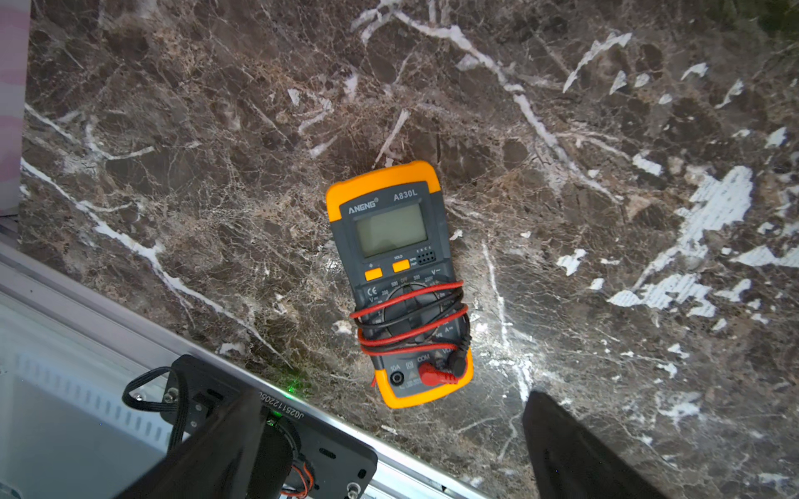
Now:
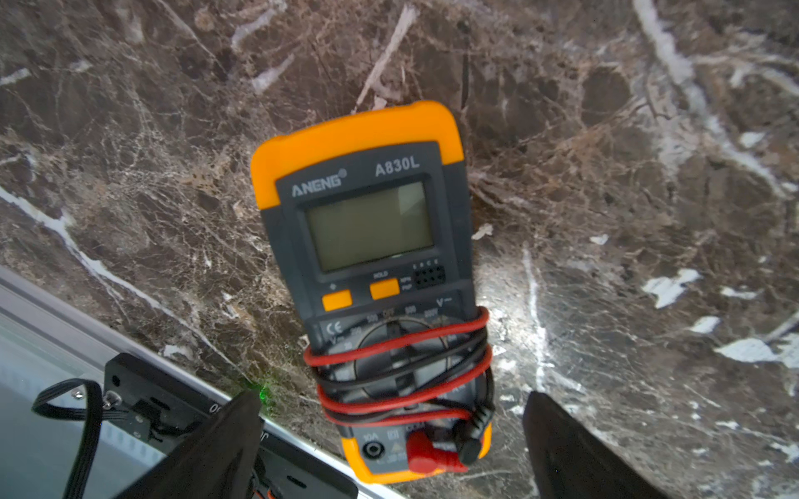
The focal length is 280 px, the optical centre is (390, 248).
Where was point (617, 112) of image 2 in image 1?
[522, 161]
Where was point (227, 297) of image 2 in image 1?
[279, 297]
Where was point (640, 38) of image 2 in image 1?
[527, 125]
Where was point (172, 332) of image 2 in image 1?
[230, 331]
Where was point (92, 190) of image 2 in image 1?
[183, 225]
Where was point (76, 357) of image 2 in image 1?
[138, 364]
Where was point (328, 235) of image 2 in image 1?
[367, 236]
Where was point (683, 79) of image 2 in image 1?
[553, 144]
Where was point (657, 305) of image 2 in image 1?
[567, 273]
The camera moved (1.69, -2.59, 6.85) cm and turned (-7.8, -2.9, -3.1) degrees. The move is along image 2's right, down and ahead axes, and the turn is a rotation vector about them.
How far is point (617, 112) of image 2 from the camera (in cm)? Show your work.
Same point in image 1: (522, 161)
Lens distortion: small
With the camera's turn undone = (522, 161) rotated by (7.8, 2.9, 3.1) degrees = (553, 122)
Disparity in x = 553 - 617 = -64 px
Pixels from centre = 553 - 390 = 163 px
Depth = (focal length * move right - pixels from centre * move ahead) / disparity = (280 * 1.69 - 163 * 6.85) / (-64) = (473.2 - 1116.55) / (-64) = -643.35 / (-64) = 10.1 cm
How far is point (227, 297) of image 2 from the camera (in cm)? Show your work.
Same point in image 1: (279, 297)
Lens distortion: small
With the camera's turn undone = (279, 297) rotated by (7.8, 2.9, 3.1) degrees = (295, 252)
Disparity in x = 295 - 227 = 68 px
Pixels from centre = 295 - 390 = -95 px
Depth = (focal length * move right - pixels from centre * move ahead) / disparity = (280 * 1.69 - (-95) * 6.85) / 68 = (473.2 - (-650.75)) / 68 = 1123.95 / 68 = 16.5 cm
